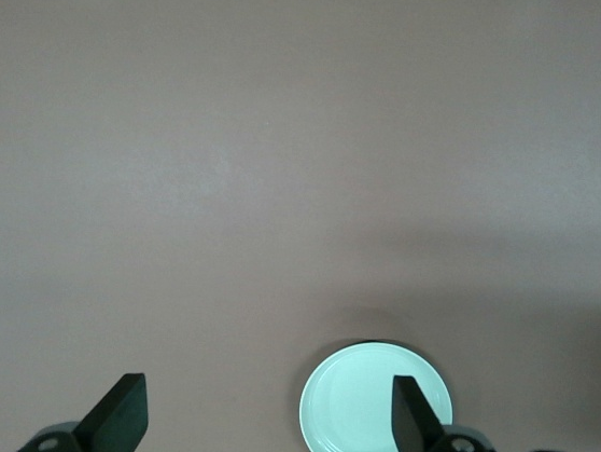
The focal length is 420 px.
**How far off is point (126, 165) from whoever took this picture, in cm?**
about 53.1 cm

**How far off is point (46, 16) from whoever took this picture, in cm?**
about 52.7 cm

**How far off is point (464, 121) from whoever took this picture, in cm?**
about 51.9 cm

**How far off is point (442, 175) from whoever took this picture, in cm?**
about 52.2 cm

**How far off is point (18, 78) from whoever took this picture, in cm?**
about 53.0 cm

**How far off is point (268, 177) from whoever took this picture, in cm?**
about 52.8 cm

